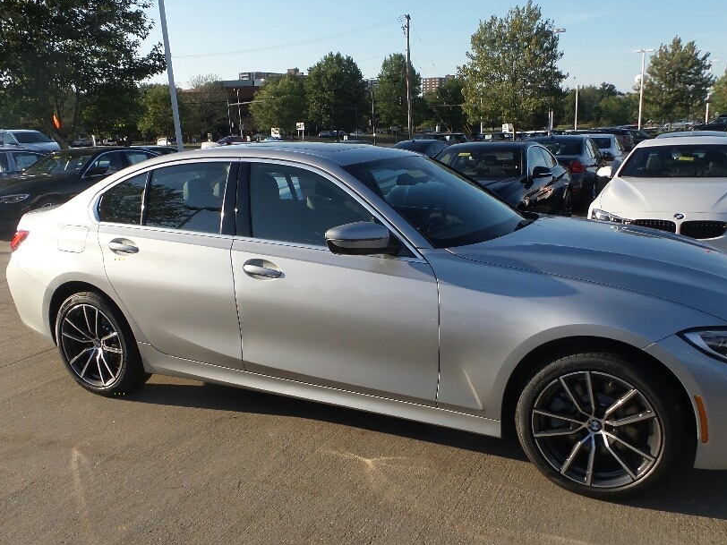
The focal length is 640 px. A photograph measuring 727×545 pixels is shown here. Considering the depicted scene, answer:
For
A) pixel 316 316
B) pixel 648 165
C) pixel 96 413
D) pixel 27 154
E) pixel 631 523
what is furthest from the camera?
pixel 27 154

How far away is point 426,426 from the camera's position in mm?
3945

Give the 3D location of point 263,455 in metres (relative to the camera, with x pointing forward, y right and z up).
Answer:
(3.72, -0.57, -1.05)

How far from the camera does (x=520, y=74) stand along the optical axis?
36.9 meters

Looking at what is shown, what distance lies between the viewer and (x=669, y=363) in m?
2.77

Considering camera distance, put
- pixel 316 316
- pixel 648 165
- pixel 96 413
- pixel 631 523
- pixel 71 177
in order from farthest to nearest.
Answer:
1. pixel 71 177
2. pixel 648 165
3. pixel 96 413
4. pixel 316 316
5. pixel 631 523

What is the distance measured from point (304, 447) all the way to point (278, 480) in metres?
0.36

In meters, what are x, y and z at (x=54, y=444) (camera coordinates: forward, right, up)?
(4.00, -1.89, -1.05)

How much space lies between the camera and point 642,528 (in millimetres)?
2843

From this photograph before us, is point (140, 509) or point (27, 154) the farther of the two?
point (27, 154)

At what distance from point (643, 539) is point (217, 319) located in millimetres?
2590

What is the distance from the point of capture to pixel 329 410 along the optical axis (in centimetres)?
427

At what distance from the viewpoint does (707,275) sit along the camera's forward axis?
3.16 meters

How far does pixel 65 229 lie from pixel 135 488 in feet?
6.90

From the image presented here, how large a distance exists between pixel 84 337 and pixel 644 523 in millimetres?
3771

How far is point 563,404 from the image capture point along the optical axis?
3086mm

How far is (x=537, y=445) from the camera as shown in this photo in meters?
3.12

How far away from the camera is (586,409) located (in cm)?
301

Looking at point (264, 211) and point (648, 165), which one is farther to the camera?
point (648, 165)

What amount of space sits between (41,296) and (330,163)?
8.13ft

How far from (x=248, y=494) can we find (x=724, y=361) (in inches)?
93.5

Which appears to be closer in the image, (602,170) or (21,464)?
(21,464)

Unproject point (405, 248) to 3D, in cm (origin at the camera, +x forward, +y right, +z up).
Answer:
(337, 22, 13)
